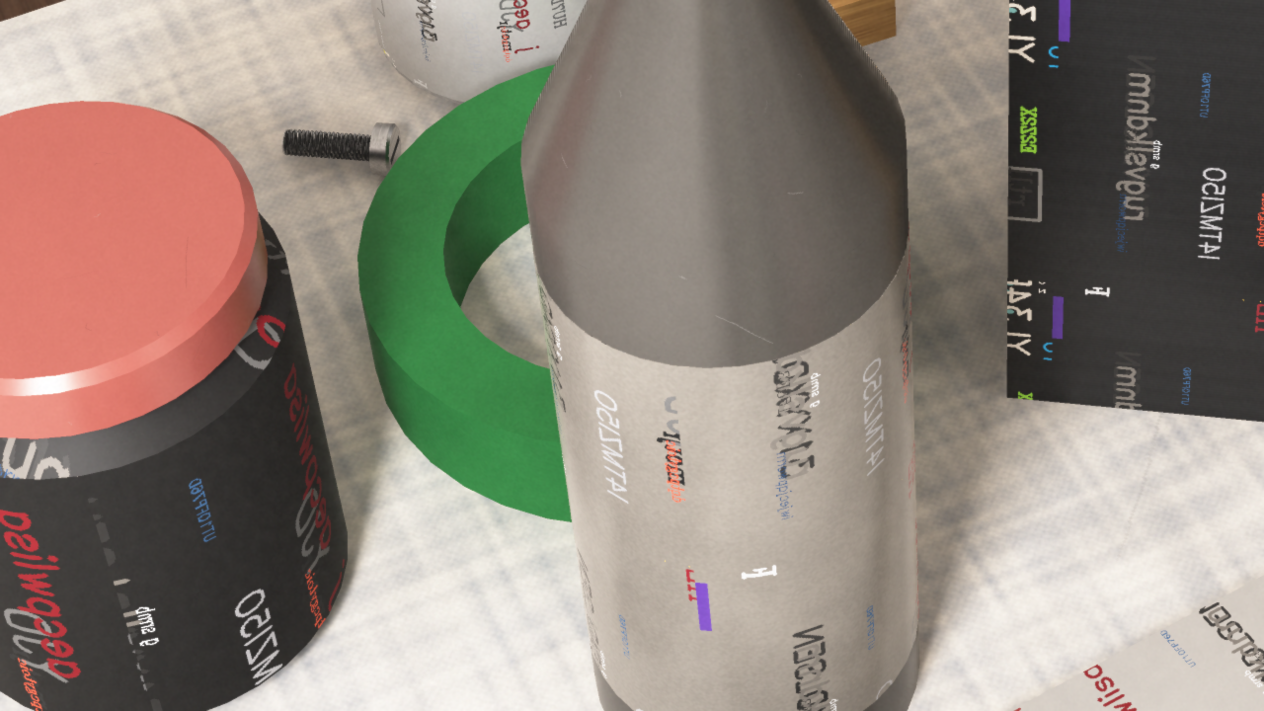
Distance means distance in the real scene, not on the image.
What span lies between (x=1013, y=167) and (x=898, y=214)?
99 mm

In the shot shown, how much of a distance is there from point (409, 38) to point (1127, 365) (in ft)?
0.583

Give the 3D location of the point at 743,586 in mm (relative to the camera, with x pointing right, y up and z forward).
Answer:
(19, -39, 565)

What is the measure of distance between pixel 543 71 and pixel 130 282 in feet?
0.524

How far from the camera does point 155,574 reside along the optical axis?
594 millimetres

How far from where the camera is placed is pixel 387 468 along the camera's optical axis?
671 millimetres

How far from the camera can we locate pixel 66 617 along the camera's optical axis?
60.1cm

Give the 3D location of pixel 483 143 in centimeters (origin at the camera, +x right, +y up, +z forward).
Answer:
(-3.1, 4.4, 69.7)

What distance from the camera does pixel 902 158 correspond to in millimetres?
524

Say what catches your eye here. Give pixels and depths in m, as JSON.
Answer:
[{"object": "bolt", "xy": [348, 146], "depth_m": 0.723}]

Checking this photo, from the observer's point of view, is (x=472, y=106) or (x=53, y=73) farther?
(x=53, y=73)

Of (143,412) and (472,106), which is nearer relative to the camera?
(143,412)

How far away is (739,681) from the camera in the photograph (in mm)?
585

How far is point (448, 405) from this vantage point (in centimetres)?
64.8

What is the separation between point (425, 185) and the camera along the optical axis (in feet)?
2.264

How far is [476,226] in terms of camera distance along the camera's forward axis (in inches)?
27.50

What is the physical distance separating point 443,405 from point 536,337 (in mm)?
47

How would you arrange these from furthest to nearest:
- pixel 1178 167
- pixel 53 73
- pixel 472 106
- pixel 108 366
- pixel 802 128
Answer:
pixel 53 73 → pixel 472 106 → pixel 1178 167 → pixel 108 366 → pixel 802 128
